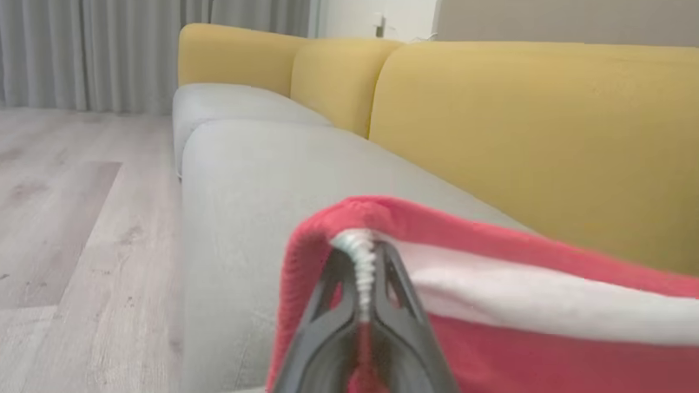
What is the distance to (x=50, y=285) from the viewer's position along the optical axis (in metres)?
0.984

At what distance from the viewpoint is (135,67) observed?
3.115 m

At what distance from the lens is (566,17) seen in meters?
1.134

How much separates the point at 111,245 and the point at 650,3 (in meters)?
1.483

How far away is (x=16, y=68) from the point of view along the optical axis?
112.88 inches

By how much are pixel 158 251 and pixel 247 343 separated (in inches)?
36.07

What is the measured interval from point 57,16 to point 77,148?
1339 millimetres

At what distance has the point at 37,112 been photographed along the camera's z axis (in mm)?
2824

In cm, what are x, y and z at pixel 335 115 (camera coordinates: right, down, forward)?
(-5.6, -33.3, 178.4)

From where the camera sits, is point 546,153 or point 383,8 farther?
point 383,8

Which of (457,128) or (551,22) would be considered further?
(551,22)

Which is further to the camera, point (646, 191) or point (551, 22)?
point (551, 22)

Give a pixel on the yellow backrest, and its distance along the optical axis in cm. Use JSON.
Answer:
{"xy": [589, 140], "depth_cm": 69.1}

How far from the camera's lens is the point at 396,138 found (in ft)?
4.412

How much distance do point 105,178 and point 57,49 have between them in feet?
5.796

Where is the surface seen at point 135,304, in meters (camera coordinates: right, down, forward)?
(-0.486, 0.247, 0.958)

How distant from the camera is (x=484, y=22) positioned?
57.25 inches

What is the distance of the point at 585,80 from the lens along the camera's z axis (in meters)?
0.720
